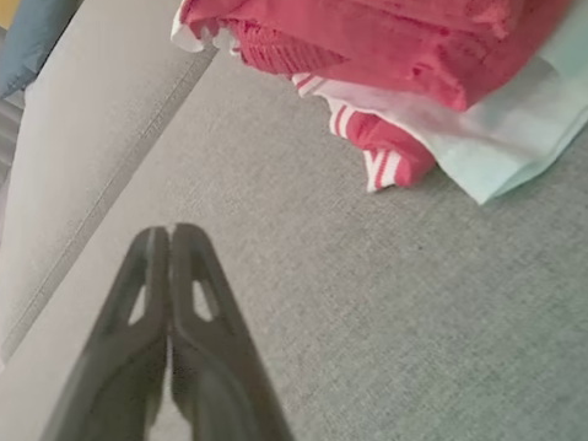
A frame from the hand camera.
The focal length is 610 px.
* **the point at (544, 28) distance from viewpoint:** 18cm
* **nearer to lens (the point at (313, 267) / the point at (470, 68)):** the point at (470, 68)
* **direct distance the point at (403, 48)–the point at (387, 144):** 3cm
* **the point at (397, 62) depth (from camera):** 19cm
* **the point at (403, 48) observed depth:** 19cm
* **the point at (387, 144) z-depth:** 21cm
